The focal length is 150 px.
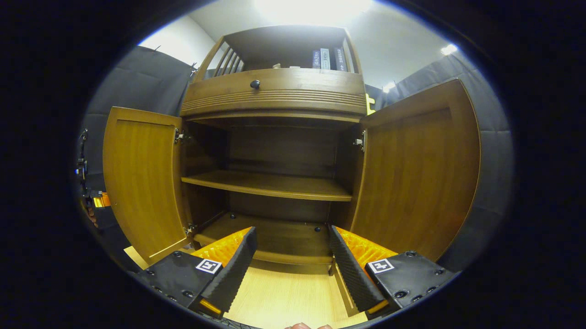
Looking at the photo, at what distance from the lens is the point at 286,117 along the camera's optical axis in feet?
1.13

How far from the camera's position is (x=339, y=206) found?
479mm

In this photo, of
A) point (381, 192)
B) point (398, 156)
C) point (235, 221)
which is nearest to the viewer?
point (398, 156)

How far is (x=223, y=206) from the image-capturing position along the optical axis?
0.70 meters

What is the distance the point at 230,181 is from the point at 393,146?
0.43 m

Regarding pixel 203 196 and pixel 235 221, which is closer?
pixel 203 196

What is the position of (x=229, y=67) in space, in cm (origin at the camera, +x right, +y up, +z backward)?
(-33.7, 59.1, -53.1)

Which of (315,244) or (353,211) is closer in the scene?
(353,211)

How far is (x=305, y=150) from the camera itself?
0.66m

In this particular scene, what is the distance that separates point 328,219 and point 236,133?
665 millimetres

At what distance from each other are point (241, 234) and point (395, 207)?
204 millimetres

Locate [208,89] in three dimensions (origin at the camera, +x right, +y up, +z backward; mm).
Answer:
(-263, 274, -336)

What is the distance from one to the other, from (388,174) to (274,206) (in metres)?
0.61

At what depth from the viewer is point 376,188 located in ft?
0.79

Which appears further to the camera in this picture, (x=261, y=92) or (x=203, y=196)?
(x=203, y=196)

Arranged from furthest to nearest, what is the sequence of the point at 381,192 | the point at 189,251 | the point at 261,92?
1. the point at 189,251
2. the point at 261,92
3. the point at 381,192

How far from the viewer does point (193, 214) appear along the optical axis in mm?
456

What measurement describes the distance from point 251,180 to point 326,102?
343 millimetres

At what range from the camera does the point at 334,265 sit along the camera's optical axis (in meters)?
0.38

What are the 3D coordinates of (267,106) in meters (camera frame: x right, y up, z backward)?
(-0.066, 0.170, -0.325)

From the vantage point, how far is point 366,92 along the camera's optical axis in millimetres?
1005

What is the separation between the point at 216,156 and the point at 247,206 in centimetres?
33.9

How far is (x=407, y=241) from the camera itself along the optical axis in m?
0.12
